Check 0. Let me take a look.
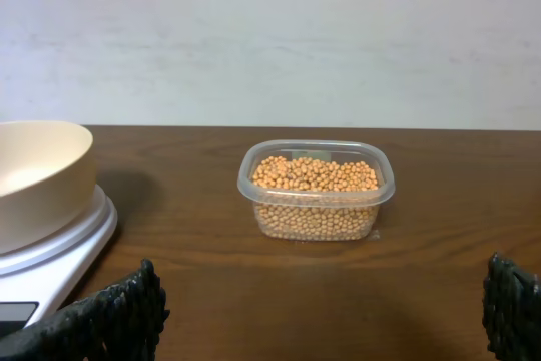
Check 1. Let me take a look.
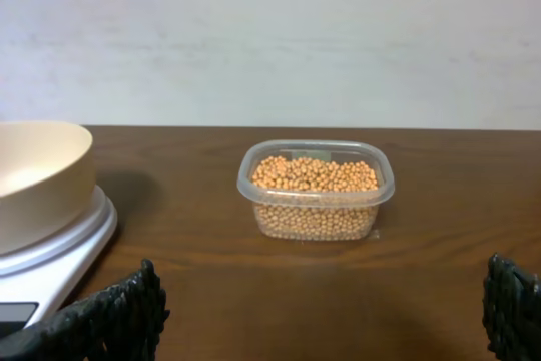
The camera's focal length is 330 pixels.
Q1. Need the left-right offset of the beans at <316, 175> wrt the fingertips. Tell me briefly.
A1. Estimate: 0.003 meters left.

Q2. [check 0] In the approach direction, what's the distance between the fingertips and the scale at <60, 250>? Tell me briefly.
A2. 0.159 meters.

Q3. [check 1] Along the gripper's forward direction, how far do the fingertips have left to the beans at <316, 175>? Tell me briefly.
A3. Something like 0.259 meters.

